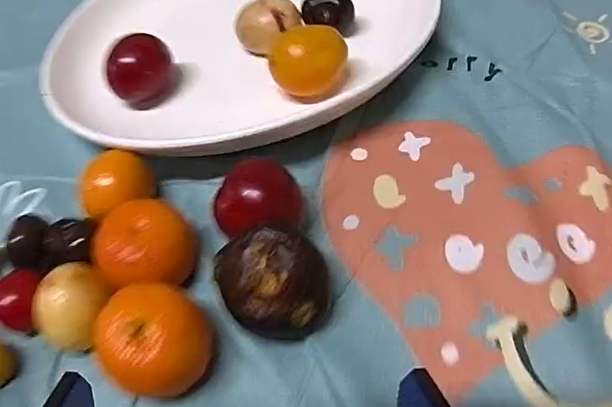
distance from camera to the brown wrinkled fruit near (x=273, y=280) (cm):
18.4
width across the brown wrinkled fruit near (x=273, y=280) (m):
0.041
